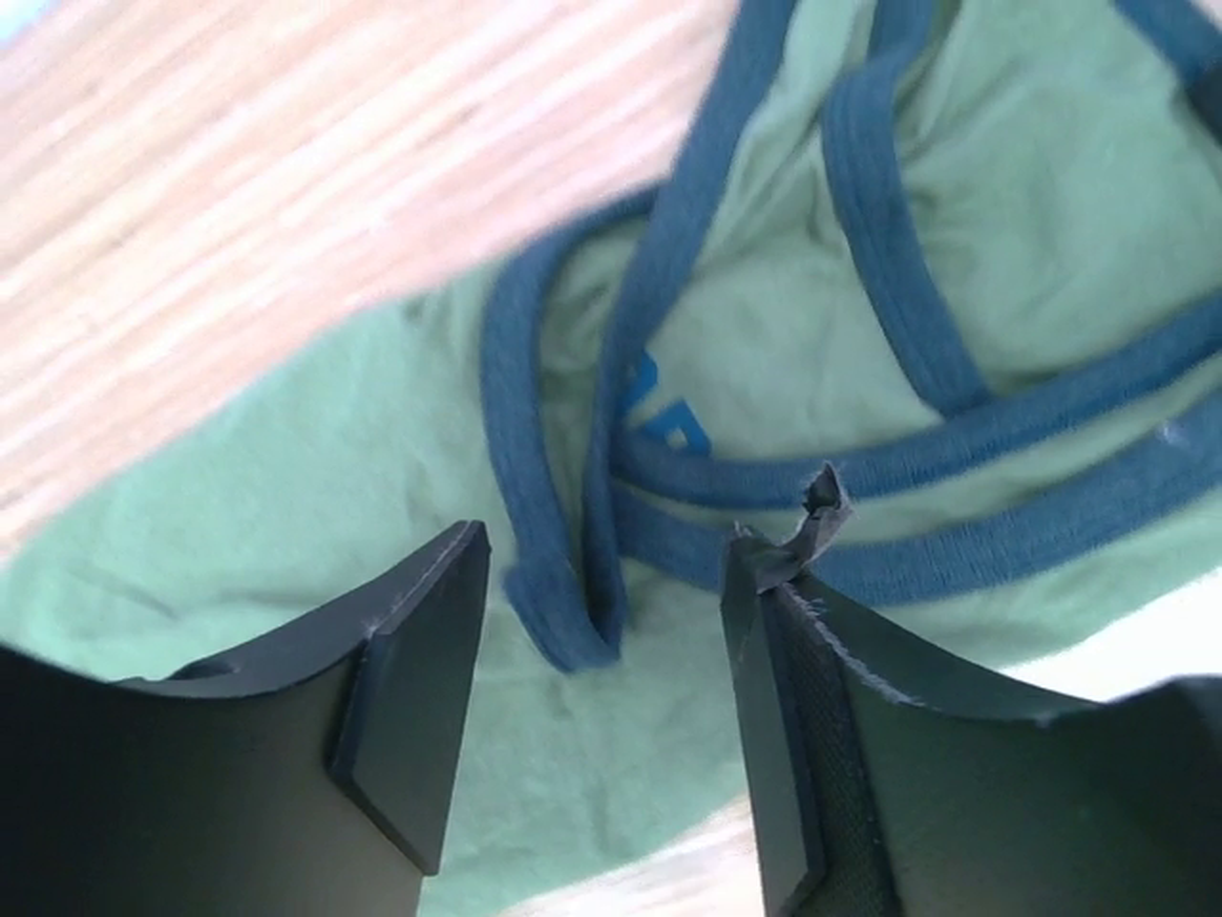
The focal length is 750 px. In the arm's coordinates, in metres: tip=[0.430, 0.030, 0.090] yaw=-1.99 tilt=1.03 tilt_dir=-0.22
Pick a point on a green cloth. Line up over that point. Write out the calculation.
Green cloth: pixel (1062, 180)
Spot straight below the gripper: (677, 550)
Error right in the image ≈ 0.104 m
Error up in the image ≈ 0.098 m
Image right, in the arm's axes = (cos(yaw), sin(yaw)) = (cos(-1.99), sin(-1.99)) = (-0.407, -0.913)
Image up, in the arm's axes = (-sin(yaw), cos(yaw)) = (0.913, -0.407)
Move = error right × image right + error up × image up = 0.104 × (-0.407, -0.913) + 0.098 × (0.913, -0.407) = (0.047, -0.135) m
Goal = tip + move = (0.430, 0.030) + (0.047, -0.135) = (0.477, -0.105) m
Distance to move = √(0.047² + (-0.135)²) = 0.143 m
Lined up already (within 0.02 m)? 0.143 ≥ 0.02, so no
